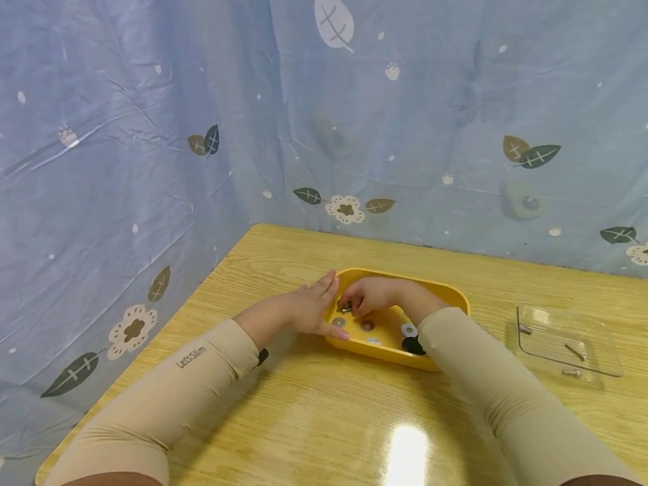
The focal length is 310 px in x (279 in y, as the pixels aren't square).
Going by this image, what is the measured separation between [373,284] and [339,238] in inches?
11.22

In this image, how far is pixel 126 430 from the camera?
31.5cm

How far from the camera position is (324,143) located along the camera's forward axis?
1.991ft

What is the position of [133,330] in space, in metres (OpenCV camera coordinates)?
(-0.293, 0.151, 0.520)

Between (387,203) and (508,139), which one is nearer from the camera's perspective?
(508,139)

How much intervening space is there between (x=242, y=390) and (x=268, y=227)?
438 millimetres

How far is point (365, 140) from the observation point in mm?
576

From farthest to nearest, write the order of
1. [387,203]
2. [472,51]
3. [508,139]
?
[387,203] → [508,139] → [472,51]

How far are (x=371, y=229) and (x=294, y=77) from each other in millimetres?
367

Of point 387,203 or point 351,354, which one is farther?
point 387,203

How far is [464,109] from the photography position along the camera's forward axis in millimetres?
483

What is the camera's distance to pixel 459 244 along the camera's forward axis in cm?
67.7

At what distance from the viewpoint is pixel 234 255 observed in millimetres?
736

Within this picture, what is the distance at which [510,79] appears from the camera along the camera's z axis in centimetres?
43.2

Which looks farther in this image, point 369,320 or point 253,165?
point 253,165

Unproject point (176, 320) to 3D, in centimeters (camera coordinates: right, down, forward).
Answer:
(-26.6, 15.6, 60.2)

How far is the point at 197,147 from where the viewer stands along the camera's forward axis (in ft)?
1.92

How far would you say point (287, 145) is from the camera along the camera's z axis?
2.083 feet

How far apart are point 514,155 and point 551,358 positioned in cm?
37.6

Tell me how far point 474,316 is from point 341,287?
0.25m

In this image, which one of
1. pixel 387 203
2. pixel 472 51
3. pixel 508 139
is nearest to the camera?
pixel 472 51

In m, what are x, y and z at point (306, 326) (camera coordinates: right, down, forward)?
(-0.024, 0.130, 0.449)

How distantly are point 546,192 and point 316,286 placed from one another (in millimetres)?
450
